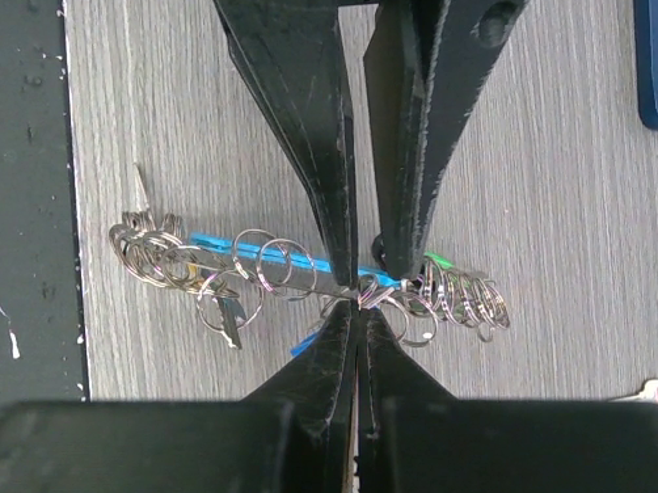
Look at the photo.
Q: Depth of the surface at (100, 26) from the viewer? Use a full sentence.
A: Relative to the camera, the surface at (100, 26) sits at a depth of 274 millimetres.
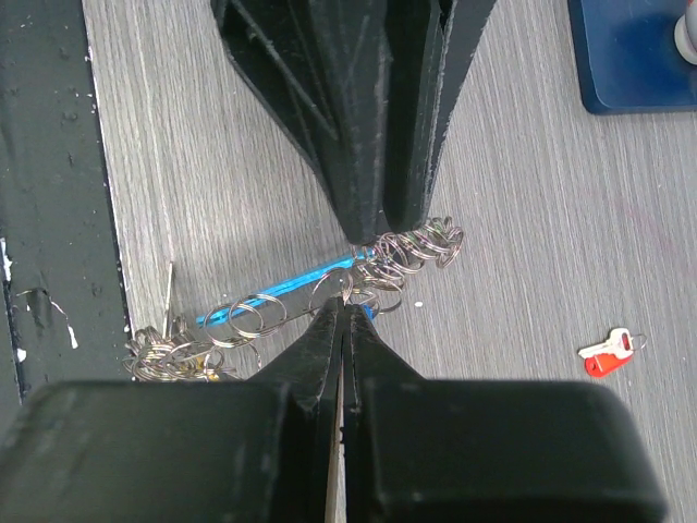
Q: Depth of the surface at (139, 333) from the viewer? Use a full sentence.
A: Relative to the camera, the surface at (139, 333) sits at a depth of 258 millimetres.
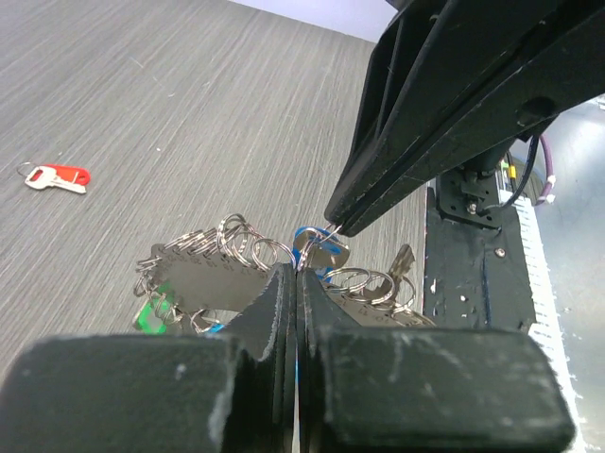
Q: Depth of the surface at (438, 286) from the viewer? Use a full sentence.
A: Relative to the camera, the surface at (438, 286) sits at a depth of 339 millimetres.
